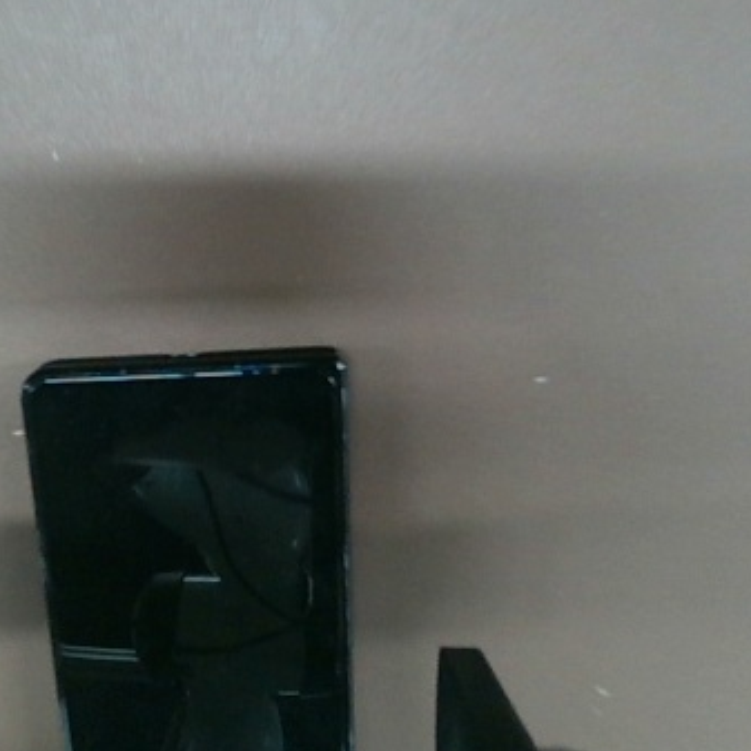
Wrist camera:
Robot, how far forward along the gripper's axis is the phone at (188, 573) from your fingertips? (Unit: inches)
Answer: 1.3 in in the pointing direction.
